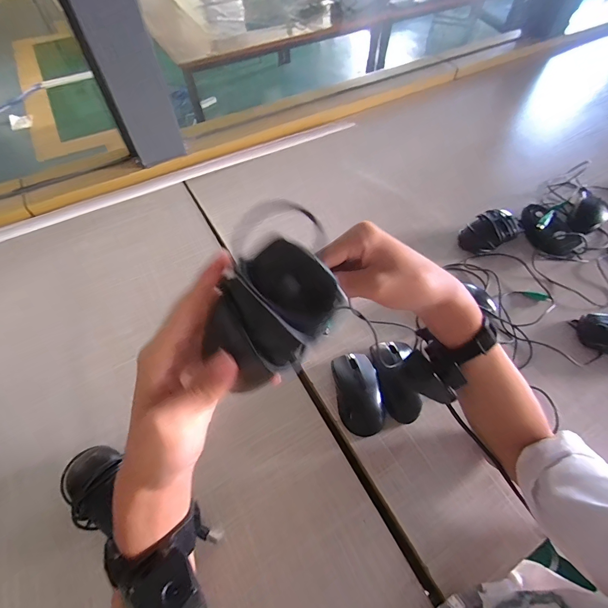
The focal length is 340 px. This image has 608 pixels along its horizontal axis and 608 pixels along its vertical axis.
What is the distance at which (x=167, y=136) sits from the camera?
67.7 cm

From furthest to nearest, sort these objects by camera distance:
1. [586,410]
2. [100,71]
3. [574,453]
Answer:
[100,71], [586,410], [574,453]

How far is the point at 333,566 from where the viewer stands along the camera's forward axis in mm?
362

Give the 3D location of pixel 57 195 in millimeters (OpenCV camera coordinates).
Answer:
(-484, -213, 660)

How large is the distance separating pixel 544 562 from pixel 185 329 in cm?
50.7

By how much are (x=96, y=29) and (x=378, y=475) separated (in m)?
0.755

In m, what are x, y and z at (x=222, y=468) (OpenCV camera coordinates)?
(-0.100, 0.204, 0.415)

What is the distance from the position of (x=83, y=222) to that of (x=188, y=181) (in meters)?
0.218

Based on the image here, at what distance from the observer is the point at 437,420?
43.4 centimetres

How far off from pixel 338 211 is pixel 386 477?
510mm

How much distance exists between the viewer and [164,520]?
224 mm

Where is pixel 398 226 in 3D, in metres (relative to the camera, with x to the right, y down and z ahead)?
(0.189, -0.156, 0.673)

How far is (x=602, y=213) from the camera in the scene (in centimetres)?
63.8

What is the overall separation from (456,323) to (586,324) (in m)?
0.380

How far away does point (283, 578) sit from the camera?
356 millimetres

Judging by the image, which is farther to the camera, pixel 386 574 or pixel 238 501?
pixel 238 501

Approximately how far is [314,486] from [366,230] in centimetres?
31.4

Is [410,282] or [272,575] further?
[272,575]

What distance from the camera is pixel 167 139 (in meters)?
0.683

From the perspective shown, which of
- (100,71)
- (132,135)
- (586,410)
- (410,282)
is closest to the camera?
(410,282)

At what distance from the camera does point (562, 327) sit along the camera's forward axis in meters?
0.517

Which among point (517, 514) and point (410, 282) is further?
point (517, 514)

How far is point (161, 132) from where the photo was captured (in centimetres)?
66.7
